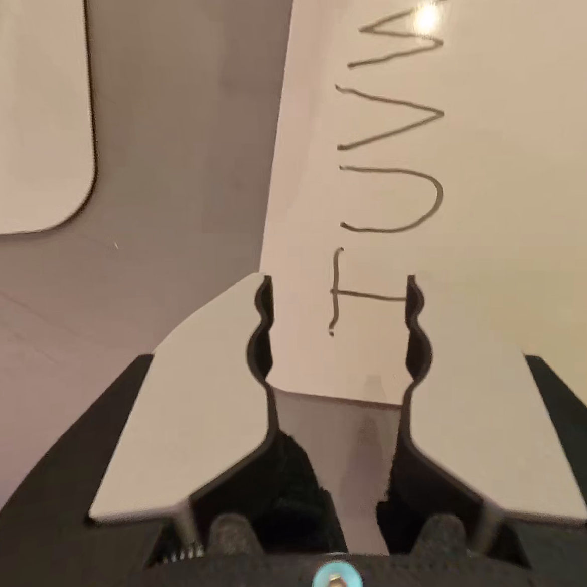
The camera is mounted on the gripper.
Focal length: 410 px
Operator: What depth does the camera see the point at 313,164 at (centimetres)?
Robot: 19.8 centimetres
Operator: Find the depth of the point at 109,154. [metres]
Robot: 0.212 metres
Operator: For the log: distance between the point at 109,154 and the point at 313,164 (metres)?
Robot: 0.100 metres
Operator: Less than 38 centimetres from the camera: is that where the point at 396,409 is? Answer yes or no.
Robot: yes
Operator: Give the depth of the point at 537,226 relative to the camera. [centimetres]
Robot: 18.1 centimetres
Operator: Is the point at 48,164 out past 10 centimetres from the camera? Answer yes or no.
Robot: yes
